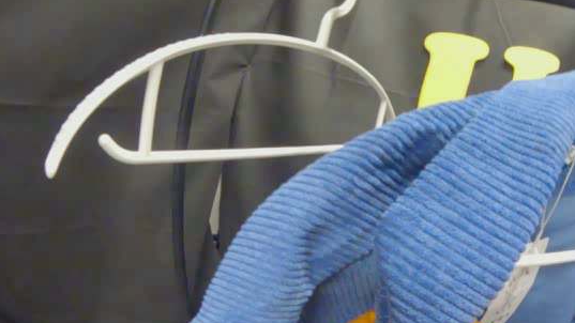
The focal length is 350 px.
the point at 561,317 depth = 18.4 cm
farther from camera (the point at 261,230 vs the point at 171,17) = the point at 171,17
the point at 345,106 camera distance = 91.2 cm
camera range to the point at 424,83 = 80.5 cm
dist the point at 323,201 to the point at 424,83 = 77.9 cm
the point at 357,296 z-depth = 15.8 cm
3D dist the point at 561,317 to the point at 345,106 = 80.0 cm
